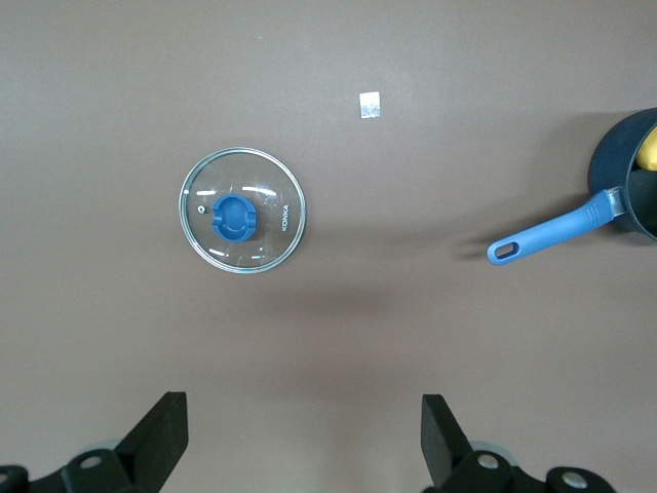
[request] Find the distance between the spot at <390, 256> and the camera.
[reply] The camera sees the spot at <390, 256> at a depth of 0.553m.
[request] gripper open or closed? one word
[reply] Open
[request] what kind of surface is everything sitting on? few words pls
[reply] plain grey-beige flat surface
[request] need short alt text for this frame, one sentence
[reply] A robot gripper above a glass lid with a blue knob, with a blue-handled pot holding something yellow at the right edge.
